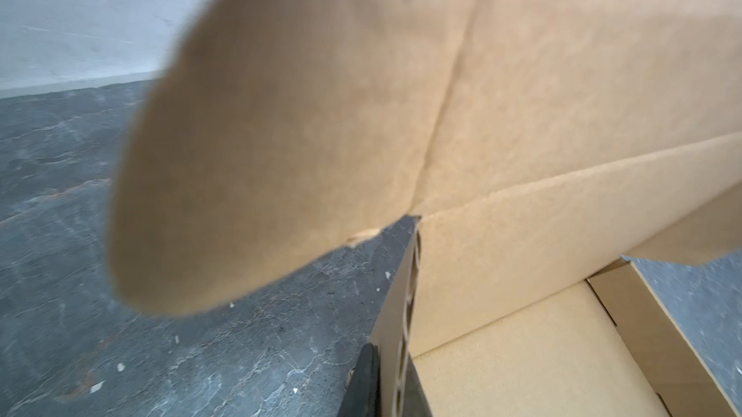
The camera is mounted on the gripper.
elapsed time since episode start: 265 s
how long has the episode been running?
It's been running for 265 s.

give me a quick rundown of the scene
An open brown cardboard box takes up most of the view, with a flap very close to the camera. It's on a dark grey, stone-look surface with a few small white specks, and there's a pale strip at the top left. Dark gripper parts show at the bottom edge.

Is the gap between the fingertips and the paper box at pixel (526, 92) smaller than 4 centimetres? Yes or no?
no

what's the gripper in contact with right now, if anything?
The dark gripper tips at the bottom appear to be at the edge of a cardboard panel, though it's not clear if they're gripping it.

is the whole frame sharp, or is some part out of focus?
Upper-left cardboard flap is blurry

